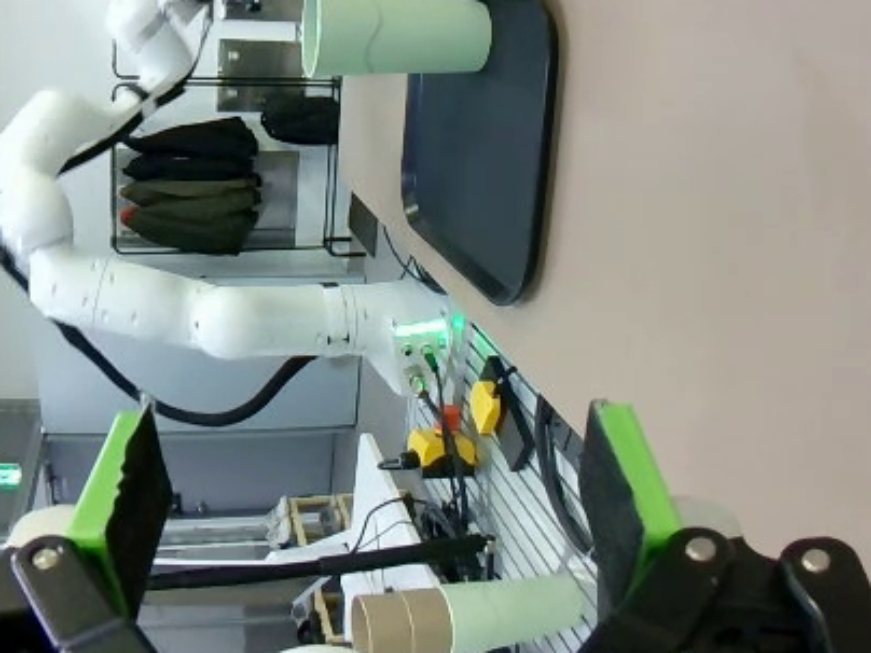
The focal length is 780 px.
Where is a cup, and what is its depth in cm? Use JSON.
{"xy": [361, 31], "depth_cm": 63.5}
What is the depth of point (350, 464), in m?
5.035
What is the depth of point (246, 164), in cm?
437.6
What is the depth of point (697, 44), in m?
0.399
